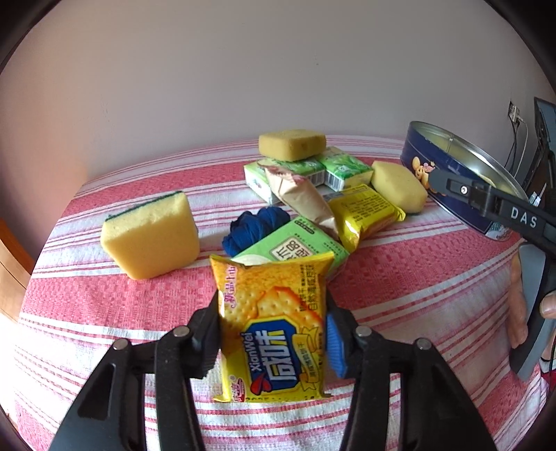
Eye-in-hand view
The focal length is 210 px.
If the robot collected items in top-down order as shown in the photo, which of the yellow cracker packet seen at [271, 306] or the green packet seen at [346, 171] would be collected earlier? The green packet.
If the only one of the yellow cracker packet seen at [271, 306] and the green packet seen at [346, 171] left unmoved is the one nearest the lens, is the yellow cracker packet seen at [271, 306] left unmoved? Yes.
